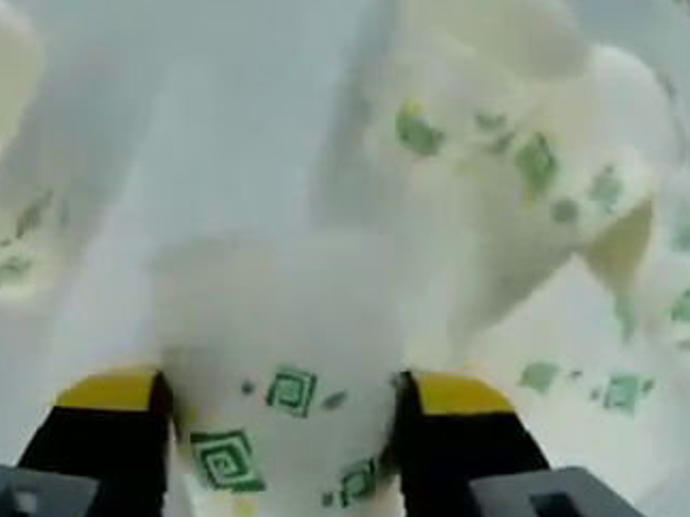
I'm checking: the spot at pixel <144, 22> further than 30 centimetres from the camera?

No.

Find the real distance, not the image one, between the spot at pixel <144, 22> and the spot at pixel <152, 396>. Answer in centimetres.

17.8 centimetres.

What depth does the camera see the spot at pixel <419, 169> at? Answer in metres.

0.170 metres.

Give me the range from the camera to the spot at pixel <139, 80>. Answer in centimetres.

17.1 centimetres.

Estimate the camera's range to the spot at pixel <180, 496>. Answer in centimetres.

12.5 centimetres.

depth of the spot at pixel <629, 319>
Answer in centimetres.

12.7 centimetres.

